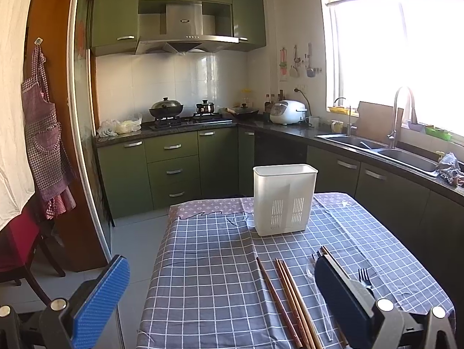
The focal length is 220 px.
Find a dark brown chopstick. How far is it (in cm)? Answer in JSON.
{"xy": [272, 291], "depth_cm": 36.4}
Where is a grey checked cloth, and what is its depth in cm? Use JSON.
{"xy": [214, 342], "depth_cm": 27.8}
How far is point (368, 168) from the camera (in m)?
0.91
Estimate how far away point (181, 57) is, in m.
2.02
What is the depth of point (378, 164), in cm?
85.3
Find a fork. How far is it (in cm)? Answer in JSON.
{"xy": [364, 275], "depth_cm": 36.6}
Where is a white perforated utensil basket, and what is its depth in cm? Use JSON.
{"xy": [282, 189], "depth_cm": 47.4}
